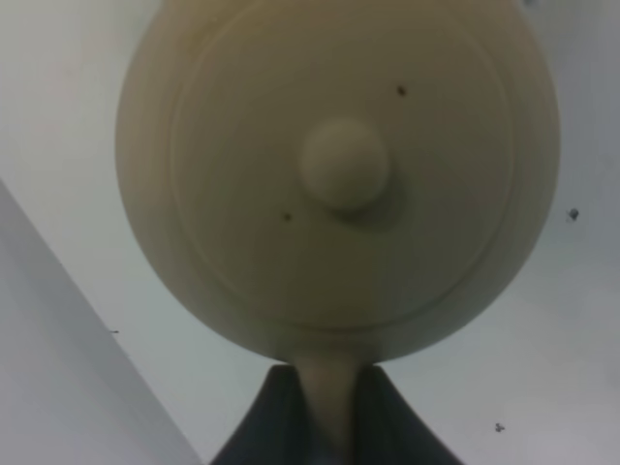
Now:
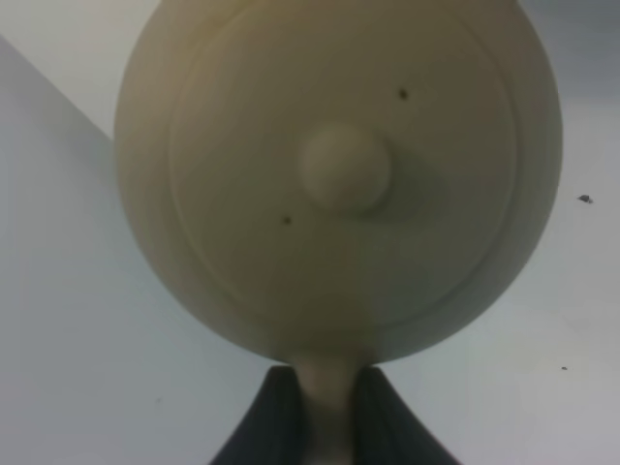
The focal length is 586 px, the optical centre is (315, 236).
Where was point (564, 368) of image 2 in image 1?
hidden
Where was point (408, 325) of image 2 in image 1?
[282, 264]
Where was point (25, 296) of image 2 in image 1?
out of view
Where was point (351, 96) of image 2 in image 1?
[280, 21]
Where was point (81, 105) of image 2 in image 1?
out of view
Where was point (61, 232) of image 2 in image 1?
out of view
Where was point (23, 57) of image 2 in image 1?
out of view
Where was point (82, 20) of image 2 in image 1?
out of view
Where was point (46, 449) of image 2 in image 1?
out of view
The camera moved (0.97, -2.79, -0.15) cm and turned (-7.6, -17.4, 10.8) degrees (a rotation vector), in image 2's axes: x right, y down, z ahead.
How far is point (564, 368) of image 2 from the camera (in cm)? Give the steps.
Same point in image 1: hidden, so can't triangulate
Estimated depth: about 29.9 cm
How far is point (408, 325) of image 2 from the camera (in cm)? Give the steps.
Same point in image 1: (282, 264)
Lens distortion: small
Corrected for the turn = (282, 264) rotated by (7.6, 17.4, -10.8) degrees = (461, 174)
Shift in y = 174 - 325 = -151 px
Pixels from centre = 174 - 236 = -62 px
Depth = (focal length * move down - pixels from centre * move ahead) / shift = (586 * (-2.79) - (-62) * (-0.15)) / (-151) = (-1634.94 - 9.3) / (-151) = -1644.24 / (-151) = 10.9 cm
